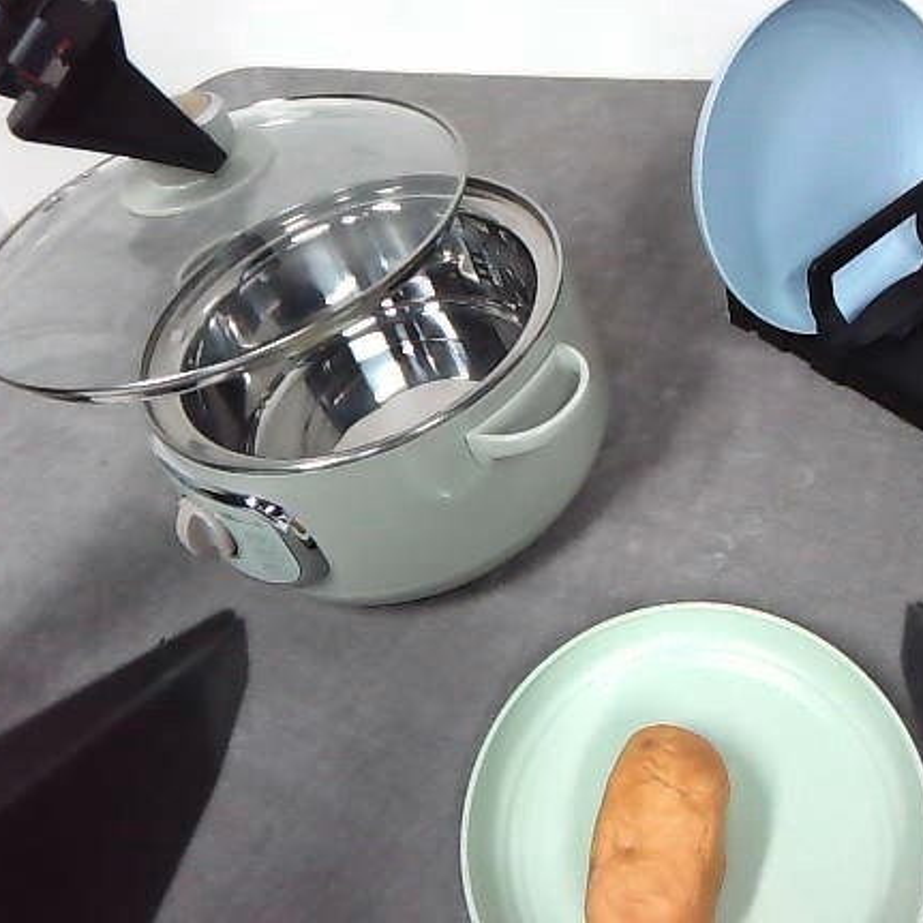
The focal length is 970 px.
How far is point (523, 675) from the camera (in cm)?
50.0
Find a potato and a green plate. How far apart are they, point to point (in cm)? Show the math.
Potato: pixel (660, 825), depth ≈ 38.1 cm
Green plate: pixel (814, 752), depth ≈ 43.4 cm
Offset in the image plane ≈ 7.4 cm
Depth offset = 43.4 − 38.1 = 5.3 cm
Straight-line distance = √(offset in the image plane² + depth offset²) = √(7.4² + 5.3²) = 9.1 cm
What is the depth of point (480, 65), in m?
0.976
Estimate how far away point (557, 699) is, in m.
0.468
